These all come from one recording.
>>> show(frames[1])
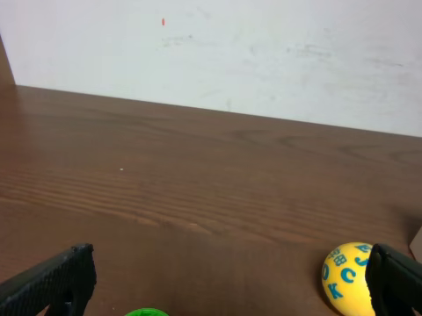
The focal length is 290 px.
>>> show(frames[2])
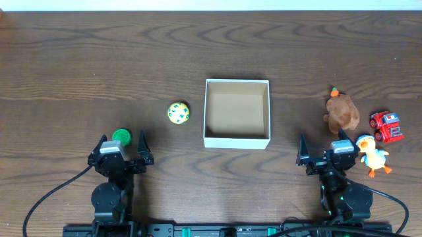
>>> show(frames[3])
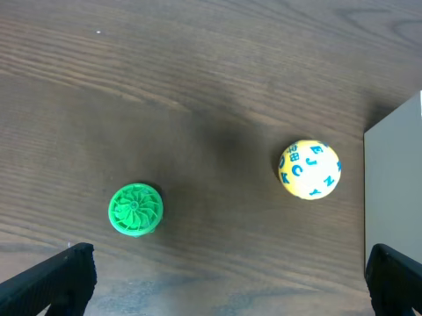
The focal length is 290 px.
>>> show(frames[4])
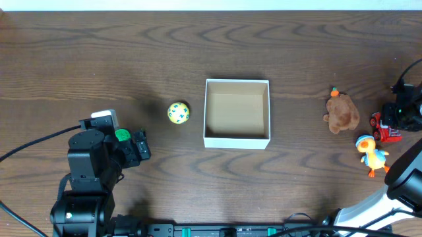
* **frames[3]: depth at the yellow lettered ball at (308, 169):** 27.9 centimeters
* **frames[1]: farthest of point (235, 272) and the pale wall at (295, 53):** The pale wall at (295, 53)
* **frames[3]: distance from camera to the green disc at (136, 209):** 28.3 centimeters
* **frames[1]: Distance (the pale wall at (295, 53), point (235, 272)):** 42.0 centimeters
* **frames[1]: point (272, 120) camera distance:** 59.3 centimeters
